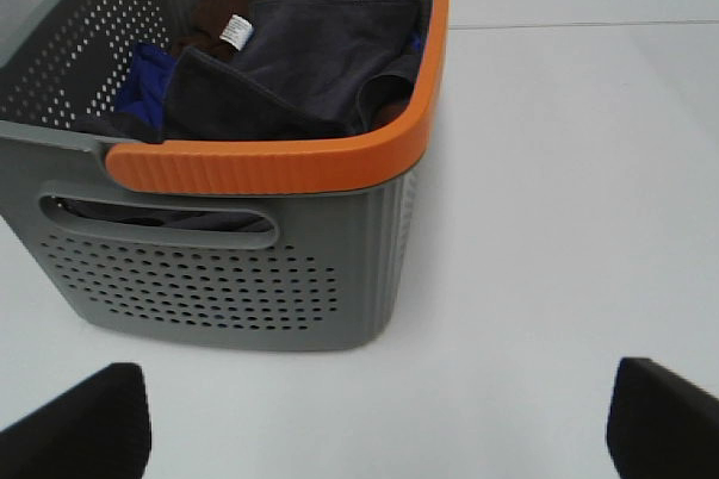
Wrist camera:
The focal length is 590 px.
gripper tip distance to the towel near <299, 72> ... 44 centimeters
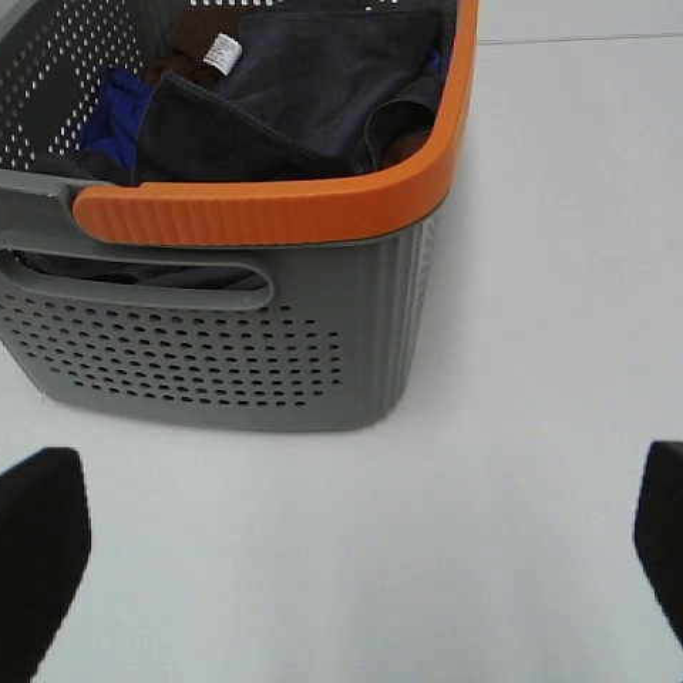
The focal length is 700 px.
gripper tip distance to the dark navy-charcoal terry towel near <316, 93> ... 44 centimeters
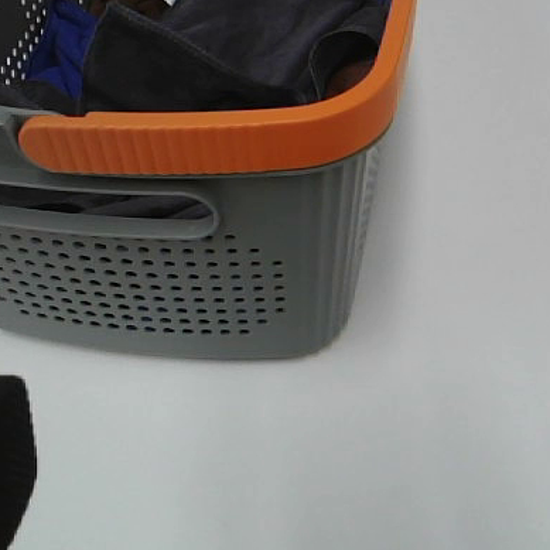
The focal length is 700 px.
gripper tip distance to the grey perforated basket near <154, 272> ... 23 centimeters
